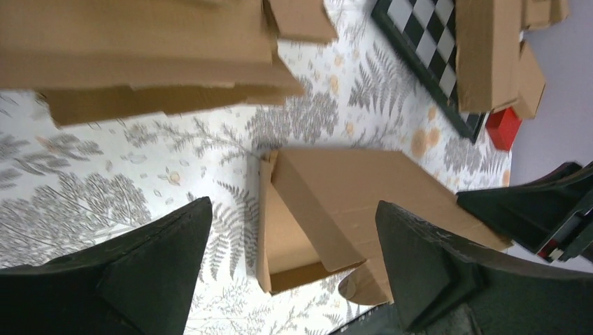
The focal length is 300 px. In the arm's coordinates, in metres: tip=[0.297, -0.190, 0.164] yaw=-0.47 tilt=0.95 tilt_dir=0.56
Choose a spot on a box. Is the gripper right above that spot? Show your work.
Box: at (350, 189)
Going straight down, the gripper lands at: (196, 177)
Offset right in the picture: about 0.113 m
Offset up in the picture: about -0.010 m
Picture right, in the arm's axes = (cos(yaw), sin(yaw)) = (cos(-0.47), sin(-0.47)) = (0.892, -0.453)
Picture up, in the arm's axes = (-sin(yaw), cos(yaw)) = (0.453, 0.892)
Move = offset right * picture right + offset up * picture up = 0.113 * (0.892, -0.453) + (-0.010) * (0.453, 0.892) = (0.096, -0.060) m
Target = tip + move = (0.297, -0.190) + (0.096, -0.060) = (0.393, -0.250) m
Distance to move = sqrt(0.096^2 + (-0.060)^2) = 0.113 m
Lined up (within 0.02 m)? 0.113 >= 0.02, so no
